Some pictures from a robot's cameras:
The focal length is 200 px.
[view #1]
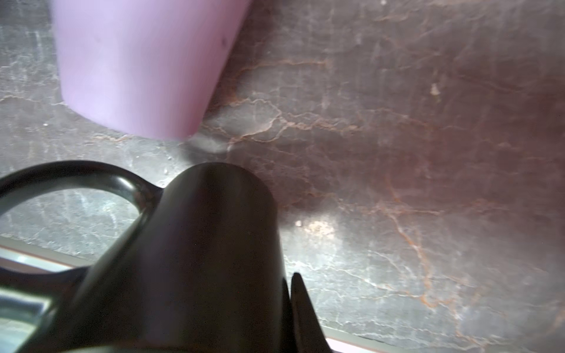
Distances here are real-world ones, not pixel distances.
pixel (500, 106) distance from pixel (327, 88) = 115 millimeters
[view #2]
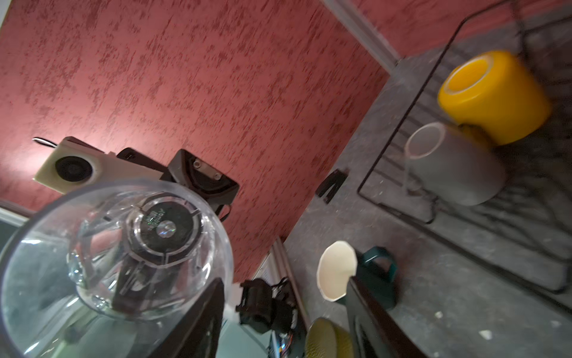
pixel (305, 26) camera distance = 638 millimeters
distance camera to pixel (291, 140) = 717 millimeters
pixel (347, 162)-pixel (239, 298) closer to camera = pixel (239, 298)
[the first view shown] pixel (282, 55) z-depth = 132 millimeters
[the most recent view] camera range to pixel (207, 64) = 605 millimeters
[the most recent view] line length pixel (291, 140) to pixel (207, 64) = 341 millimeters
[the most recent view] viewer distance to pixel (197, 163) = 180 millimeters
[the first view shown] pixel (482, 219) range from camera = 144 millimeters
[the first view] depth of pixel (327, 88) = 134 millimeters
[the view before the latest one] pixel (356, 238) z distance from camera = 150 millimeters
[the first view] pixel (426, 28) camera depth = 125 millimeters
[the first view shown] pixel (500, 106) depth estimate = 131 millimeters
